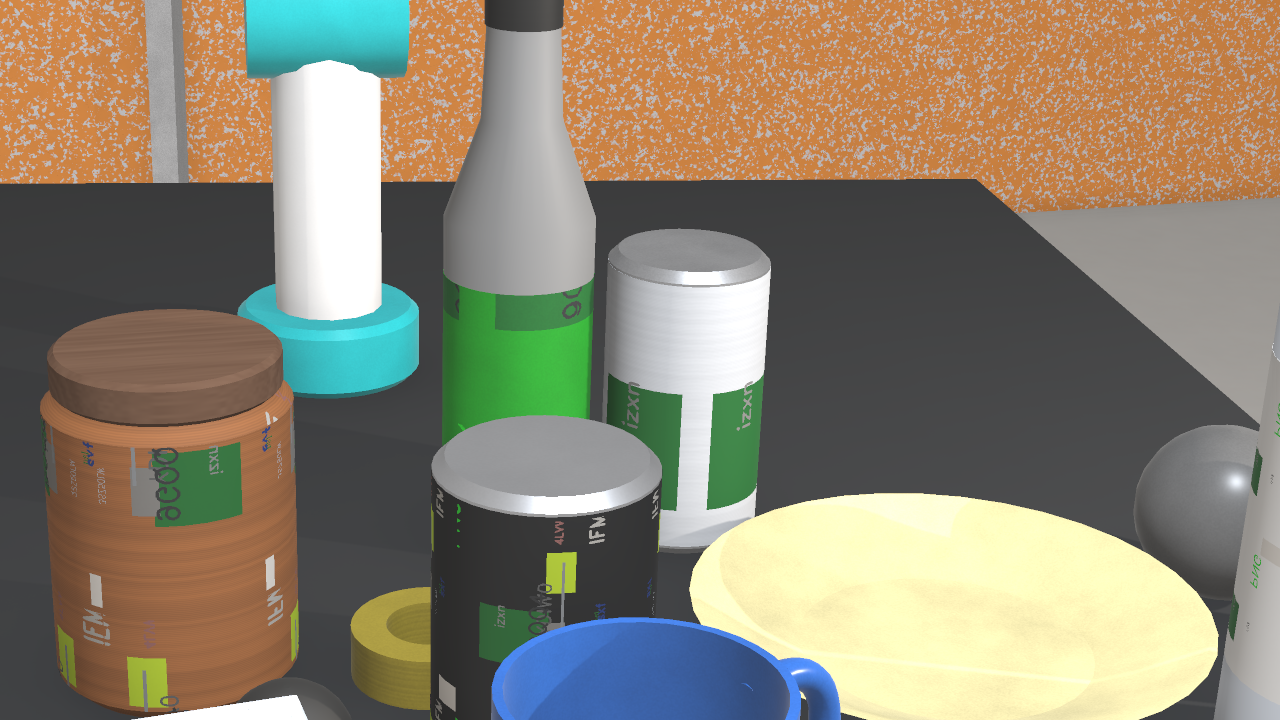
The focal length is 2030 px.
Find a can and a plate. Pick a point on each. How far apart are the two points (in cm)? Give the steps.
Can: pixel (690, 372), depth ≈ 80.4 cm
Plate: pixel (959, 609), depth ≈ 79.0 cm
Gap in the image plane ≈ 13.9 cm
Depth gap = 80.4 - 79.0 = 1.4 cm
Distance = √(gap in the image plane² + depth gap²) = √(13.9² + 1.4²) = 14.0 cm
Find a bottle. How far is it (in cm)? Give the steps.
Position in the image: (518, 239)
Opposite edges: (444, 223), (595, 224)
Size in the image = √((595 - 444)² + (224 - 223)²) = 151 px
True size ≈ 5.8 cm
Depth = focal length × true size / size in the image = 2030 × 5.8 / 151 = 78.0 cm
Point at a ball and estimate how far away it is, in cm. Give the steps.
Position in the image: (1198, 505)
Opposite edges: (1179, 575), (1203, 426)
Size in the image = √((1203 - 1179)² + (575 - 426)²) = 151 px
True size ≈ 6.0 cm
Depth = focal length × true size / size in the image = 2030 × 6.0 / 151 = 80.7 cm
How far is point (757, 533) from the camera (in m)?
0.81
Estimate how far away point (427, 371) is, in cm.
102.0
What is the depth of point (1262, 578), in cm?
65.6
